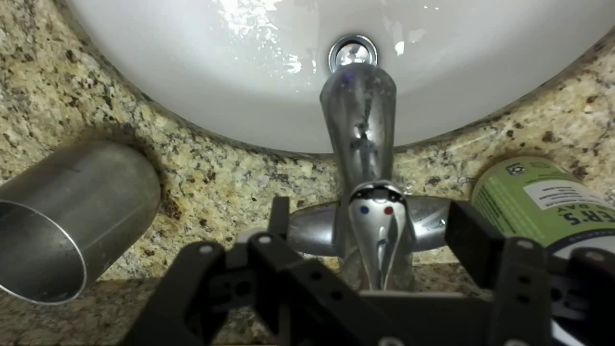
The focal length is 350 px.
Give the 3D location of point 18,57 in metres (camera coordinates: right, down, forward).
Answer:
(-0.225, -0.091, 0.275)

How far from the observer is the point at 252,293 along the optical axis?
0.383 feet

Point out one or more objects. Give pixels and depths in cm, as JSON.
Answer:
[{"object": "cup", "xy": [103, 184], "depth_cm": 24.0}, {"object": "faucet handle", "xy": [379, 232], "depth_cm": 17.7}]

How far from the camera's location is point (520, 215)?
0.20m

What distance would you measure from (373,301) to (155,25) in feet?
0.86

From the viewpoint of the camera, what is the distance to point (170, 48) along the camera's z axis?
274 millimetres

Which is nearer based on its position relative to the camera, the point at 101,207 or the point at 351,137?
the point at 351,137

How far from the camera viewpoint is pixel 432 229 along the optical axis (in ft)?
0.91

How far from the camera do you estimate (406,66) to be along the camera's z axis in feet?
0.85

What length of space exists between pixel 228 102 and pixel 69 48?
123mm

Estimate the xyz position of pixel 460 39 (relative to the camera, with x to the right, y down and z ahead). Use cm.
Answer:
(10.6, -9.5, 24.6)

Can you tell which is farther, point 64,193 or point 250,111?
point 250,111

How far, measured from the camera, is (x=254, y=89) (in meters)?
0.28

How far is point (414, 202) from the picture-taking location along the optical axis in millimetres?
278

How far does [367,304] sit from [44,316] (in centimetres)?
38.6

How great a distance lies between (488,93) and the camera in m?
0.26

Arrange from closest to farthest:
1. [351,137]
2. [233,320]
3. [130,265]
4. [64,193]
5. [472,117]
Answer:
[351,137]
[64,193]
[472,117]
[233,320]
[130,265]

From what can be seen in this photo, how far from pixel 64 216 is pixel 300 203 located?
167 millimetres
